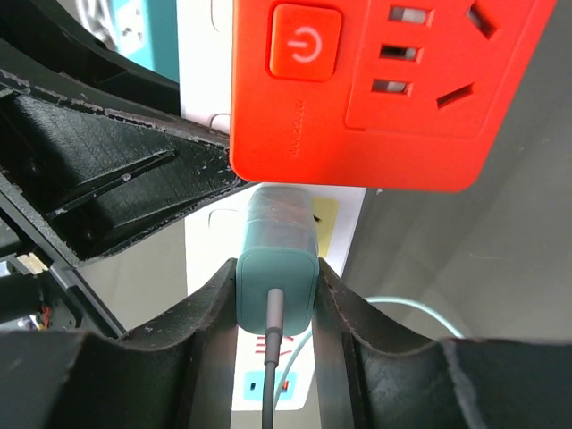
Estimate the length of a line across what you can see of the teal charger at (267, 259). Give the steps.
Actual span ≈ 2.6 cm
Edges: (238, 259), (317, 261)
Span in the image = √((317 − 238)² + (261 − 259)²) = 79 px
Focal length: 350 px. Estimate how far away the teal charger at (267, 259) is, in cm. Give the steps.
Distance from the camera = focal length × actual span ÷ span in the image = 350 × 2.6 ÷ 79 = 11.5 cm
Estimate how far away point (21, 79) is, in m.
0.101
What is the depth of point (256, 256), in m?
0.113
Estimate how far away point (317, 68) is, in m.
0.069
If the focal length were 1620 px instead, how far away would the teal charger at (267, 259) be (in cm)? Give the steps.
Distance from the camera = focal length × actual span ÷ span in the image = 1620 × 2.6 ÷ 79 = 53.3 cm
